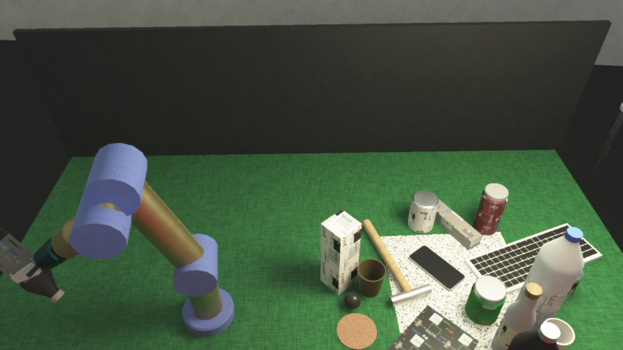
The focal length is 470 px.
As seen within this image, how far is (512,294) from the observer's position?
1.208 meters

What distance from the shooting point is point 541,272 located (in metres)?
1.010

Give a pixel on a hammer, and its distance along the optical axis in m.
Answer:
(395, 271), 1.235 m

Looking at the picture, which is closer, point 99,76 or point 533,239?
point 533,239

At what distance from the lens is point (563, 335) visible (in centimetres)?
106.0

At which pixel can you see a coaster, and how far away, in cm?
(357, 331), 113.0 cm

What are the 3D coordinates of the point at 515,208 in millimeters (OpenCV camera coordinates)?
(627, 104, 1443)

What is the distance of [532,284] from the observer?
95.4cm

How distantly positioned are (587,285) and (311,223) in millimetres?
757

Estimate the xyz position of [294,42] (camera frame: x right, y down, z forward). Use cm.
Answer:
(-5.0, -39.1, 138.5)

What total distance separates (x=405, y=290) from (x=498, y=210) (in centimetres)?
34.9

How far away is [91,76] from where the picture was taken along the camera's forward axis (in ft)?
4.764

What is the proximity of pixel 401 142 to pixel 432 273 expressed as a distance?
1.758ft

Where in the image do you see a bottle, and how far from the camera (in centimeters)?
(555, 273), 98.4 centimeters

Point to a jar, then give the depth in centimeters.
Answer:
(490, 209), 128.7 centimeters

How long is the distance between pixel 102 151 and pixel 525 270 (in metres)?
1.066

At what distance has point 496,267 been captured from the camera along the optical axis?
125.3cm

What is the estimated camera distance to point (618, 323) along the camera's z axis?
3.748ft

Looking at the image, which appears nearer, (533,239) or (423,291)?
(423,291)

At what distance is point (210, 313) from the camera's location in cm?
111.0

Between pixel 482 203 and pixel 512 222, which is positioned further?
pixel 512 222
